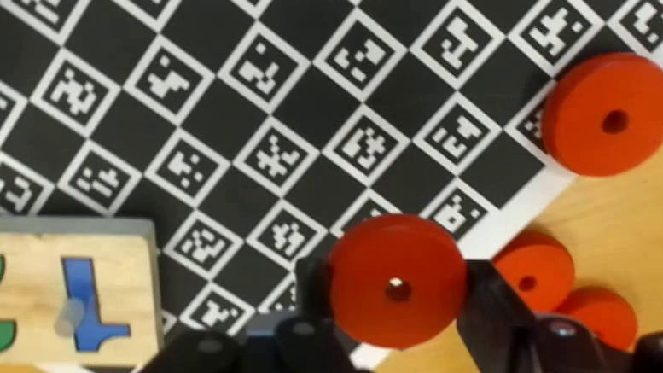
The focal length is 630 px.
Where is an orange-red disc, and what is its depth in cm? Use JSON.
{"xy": [395, 258], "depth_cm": 15.8}
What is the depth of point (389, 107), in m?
0.19
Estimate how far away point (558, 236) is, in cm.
23.7
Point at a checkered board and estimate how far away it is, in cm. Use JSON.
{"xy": [251, 72], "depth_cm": 18.4}
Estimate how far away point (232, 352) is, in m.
0.12
